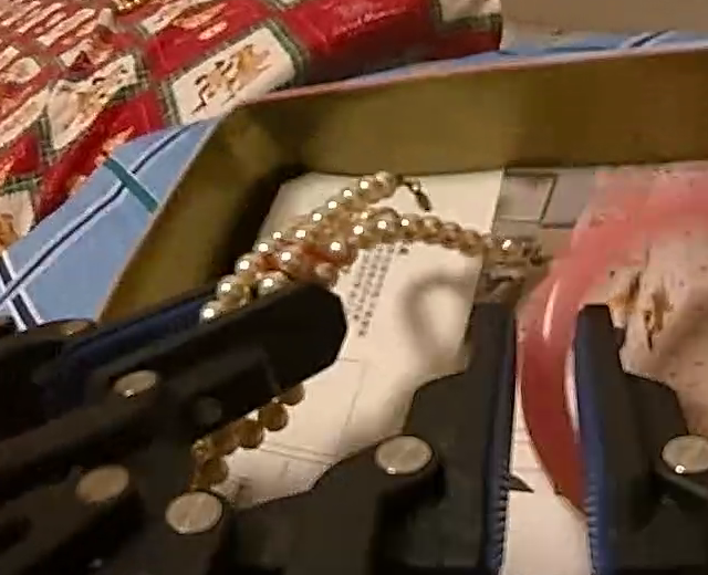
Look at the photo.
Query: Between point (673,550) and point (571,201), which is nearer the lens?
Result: point (673,550)
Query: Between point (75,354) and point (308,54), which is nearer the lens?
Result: point (75,354)
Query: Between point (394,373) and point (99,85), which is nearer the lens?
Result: point (394,373)
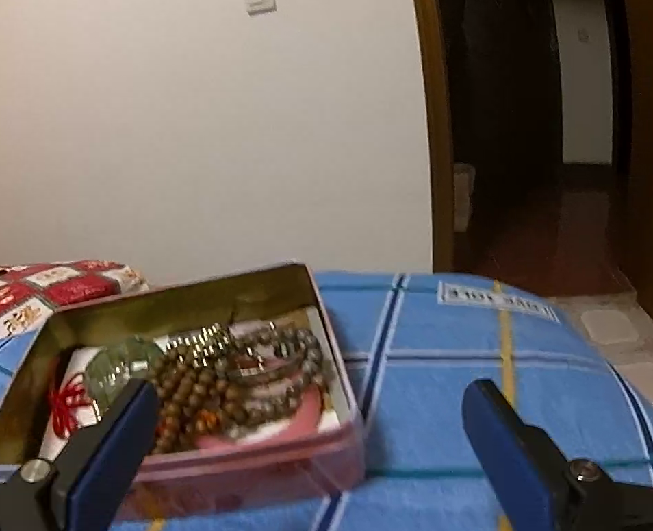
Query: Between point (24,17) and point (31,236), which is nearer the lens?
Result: point (24,17)
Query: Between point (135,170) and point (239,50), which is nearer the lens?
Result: point (239,50)
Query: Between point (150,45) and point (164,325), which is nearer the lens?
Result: point (164,325)
